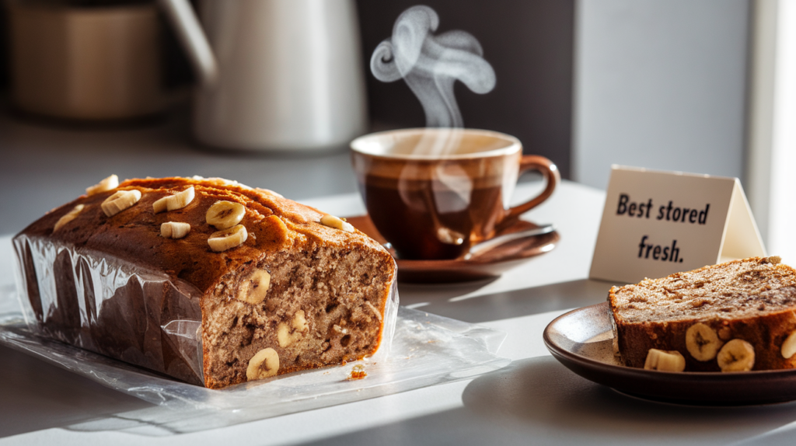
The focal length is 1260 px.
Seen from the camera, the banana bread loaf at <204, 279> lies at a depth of 62.2 cm.
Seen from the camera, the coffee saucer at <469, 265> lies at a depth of 76.4 cm.
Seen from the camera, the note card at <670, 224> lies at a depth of 76.9 cm.
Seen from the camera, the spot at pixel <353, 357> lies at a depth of 66.7 cm.
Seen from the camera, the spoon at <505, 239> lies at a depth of 83.1 cm.
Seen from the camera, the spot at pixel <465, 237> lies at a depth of 79.5 cm.
